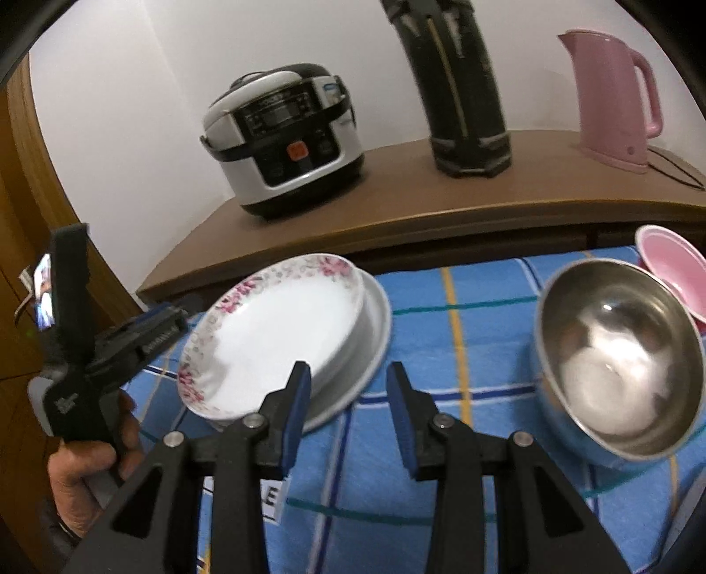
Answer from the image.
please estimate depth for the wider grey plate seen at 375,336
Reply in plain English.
Around 21 cm.

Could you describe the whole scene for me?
A table covered with a blue checked cloth holds a white dish with a pink floral rim resting on a grey plate, with a shiny metal bowl and a pink bowl to the right. Behind it, a brown shelf carries a black and silver cooker, a dark upright container and a pink kettle. Black gripper jaws reach in from the bottom, and a hand on the left holds another black device.

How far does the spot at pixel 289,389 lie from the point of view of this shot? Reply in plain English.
Its depth is about 10 cm.

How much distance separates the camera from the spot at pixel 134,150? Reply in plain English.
38 cm or so.

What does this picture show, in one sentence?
It shows a gripper's view of dishes and bowls on a blue checked tablecloth, with kitchen appliances on a shelf behind.

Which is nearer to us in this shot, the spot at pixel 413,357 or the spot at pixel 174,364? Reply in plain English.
The spot at pixel 413,357, I think.

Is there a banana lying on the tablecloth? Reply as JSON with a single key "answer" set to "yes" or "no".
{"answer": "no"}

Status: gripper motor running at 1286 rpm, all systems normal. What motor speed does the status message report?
1286 rpm

